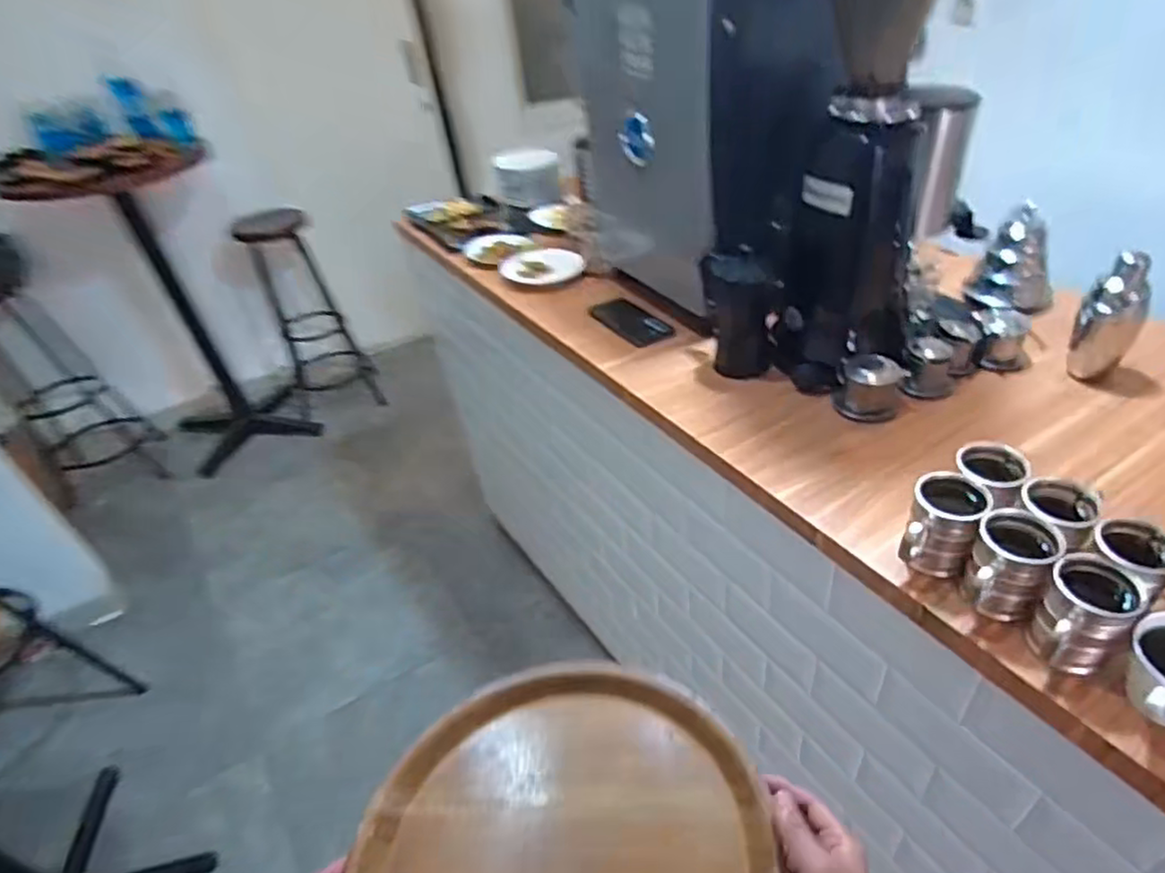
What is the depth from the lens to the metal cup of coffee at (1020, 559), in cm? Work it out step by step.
Edge pixels: (1034, 516), (978, 616)
Physical size across the line of sight ≈ 11.3 cm
Size in pixels = √((1034 − 978)² + (616 − 516)²) = 115 px
Focal length ≈ 670 px
Depth = focal length × physical size ÷ size in pixels = 670 × 11.3 ÷ 115 = 65.8 cm
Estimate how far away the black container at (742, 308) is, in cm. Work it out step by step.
Edge pixels: (738, 251), (749, 380)
Physical size across the line of sight ≈ 19.4 cm
Size in pixels = √((749 − 738)² + (380 − 251)²) = 129 px
Depth = focal length × physical size ÷ size in pixels = 670 × 19.4 ÷ 129 = 100.8 cm
